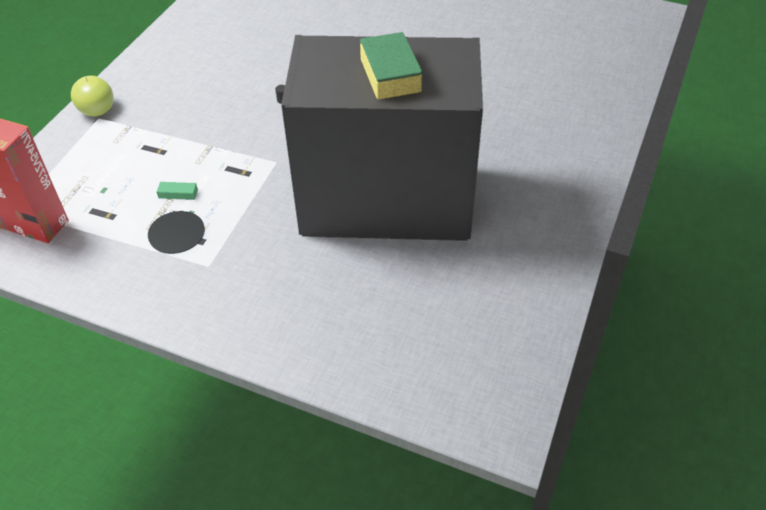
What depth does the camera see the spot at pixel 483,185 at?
approximately 1.49m

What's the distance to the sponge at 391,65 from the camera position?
approximately 1.21m

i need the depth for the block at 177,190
approximately 1.47m

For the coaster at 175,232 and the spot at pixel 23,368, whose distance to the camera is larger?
the spot at pixel 23,368

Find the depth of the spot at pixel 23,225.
approximately 1.40m

